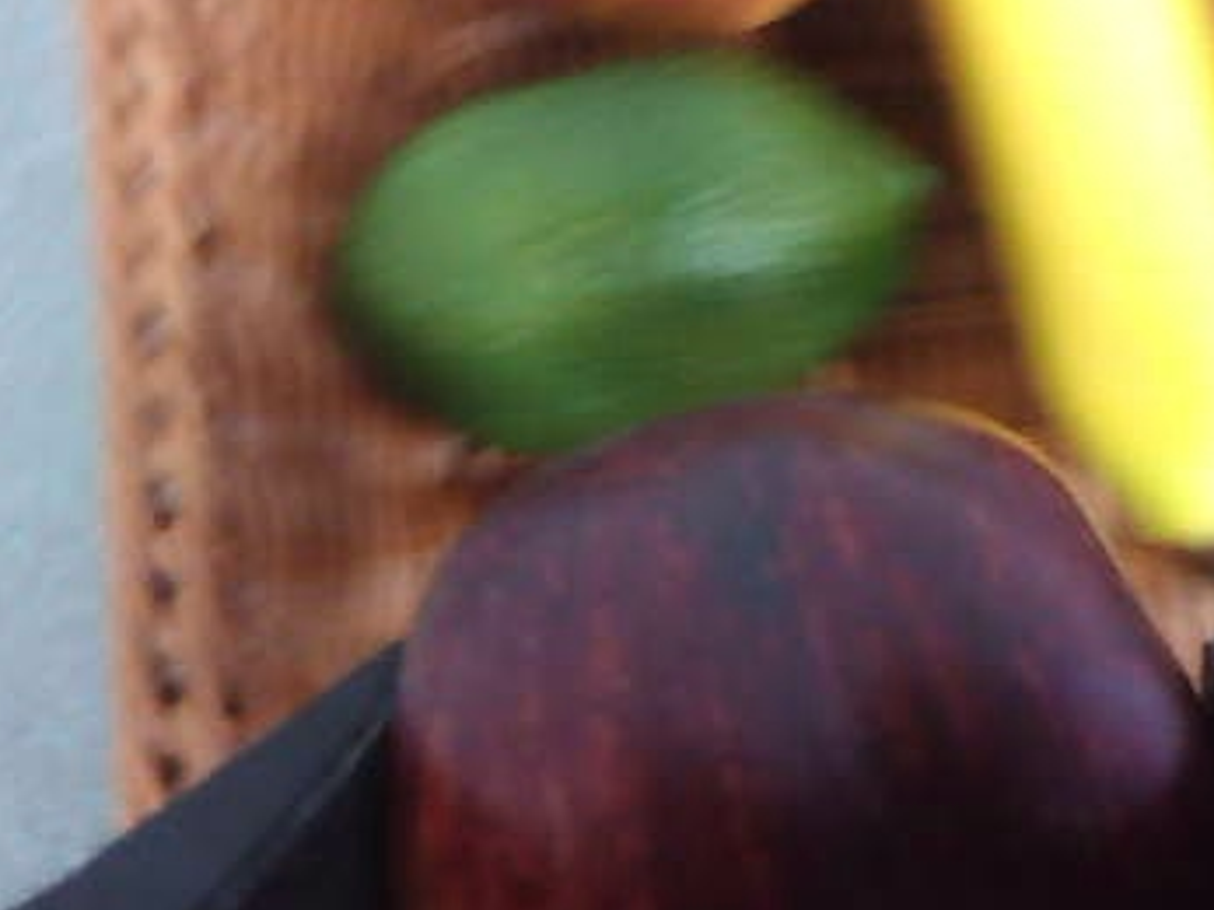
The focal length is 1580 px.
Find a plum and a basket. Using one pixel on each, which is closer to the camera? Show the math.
Plum: pixel (820, 778), depth ≈ 9.0 cm
Basket: pixel (204, 162), depth ≈ 22.3 cm
Compare the depths: 9.0 < 22.3
Closer: plum
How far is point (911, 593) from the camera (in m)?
0.098
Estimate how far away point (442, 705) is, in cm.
10.1
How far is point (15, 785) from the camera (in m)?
0.252
